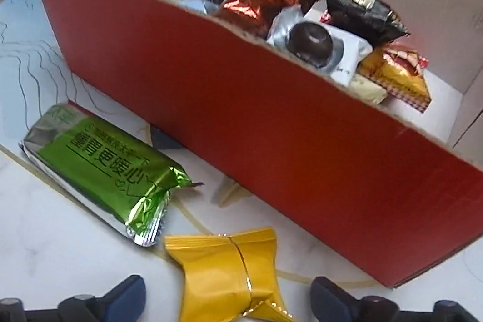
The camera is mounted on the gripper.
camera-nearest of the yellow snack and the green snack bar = yellow snack
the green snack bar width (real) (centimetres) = 4.7
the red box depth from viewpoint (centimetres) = 11.5
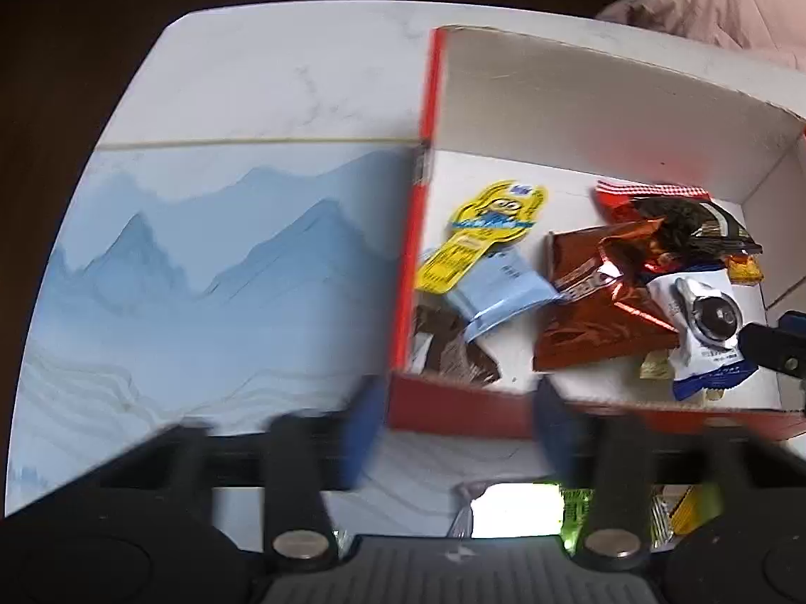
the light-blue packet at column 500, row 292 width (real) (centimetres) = 5.0
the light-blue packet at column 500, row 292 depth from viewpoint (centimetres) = 28.4
